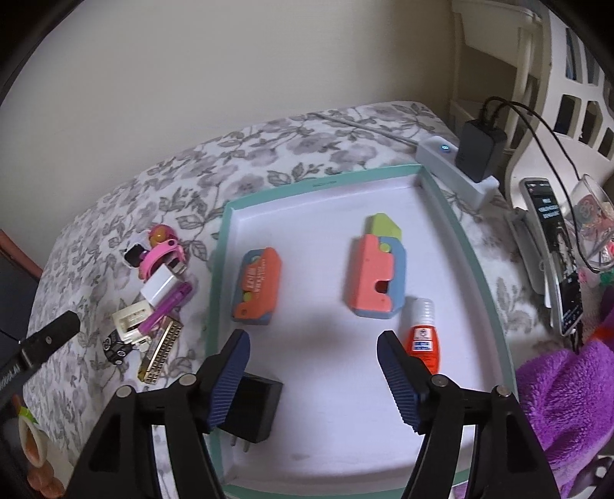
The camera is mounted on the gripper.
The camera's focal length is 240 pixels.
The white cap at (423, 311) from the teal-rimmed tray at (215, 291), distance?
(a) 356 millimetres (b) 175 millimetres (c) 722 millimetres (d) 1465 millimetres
b
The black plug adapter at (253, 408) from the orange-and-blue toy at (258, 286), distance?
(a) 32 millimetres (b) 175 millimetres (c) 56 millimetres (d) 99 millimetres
d
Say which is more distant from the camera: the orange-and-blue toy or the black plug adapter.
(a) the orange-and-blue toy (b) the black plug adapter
a
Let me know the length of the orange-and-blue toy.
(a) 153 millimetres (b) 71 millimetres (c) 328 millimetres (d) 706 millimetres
b
